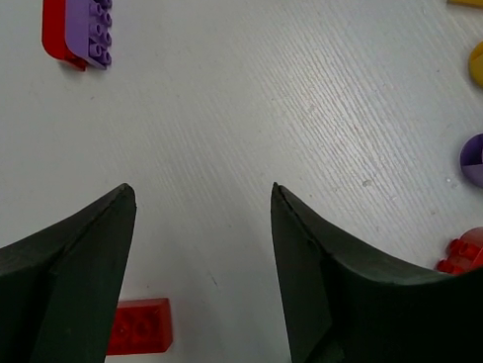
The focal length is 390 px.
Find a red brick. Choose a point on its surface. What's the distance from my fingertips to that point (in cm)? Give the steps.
Where the fingertips would meet: pixel (202, 194), depth: about 14.9 cm
Red brick: pixel (137, 325), depth: about 26.6 cm
Ahead = object depth - fingertip depth = 26.6 - 14.9 = 11.7 cm
Right of the fingertips: about -5.0 cm
Down from the fingertips: about 10.4 cm
Distance = sqrt(ahead^2 + right^2 + down^2) = sqrt(11.7^2 + (-5.0)^2 + 10.4^2) = 16.4 cm
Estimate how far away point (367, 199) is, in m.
0.268
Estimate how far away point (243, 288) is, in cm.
27.7
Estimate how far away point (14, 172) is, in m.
0.319
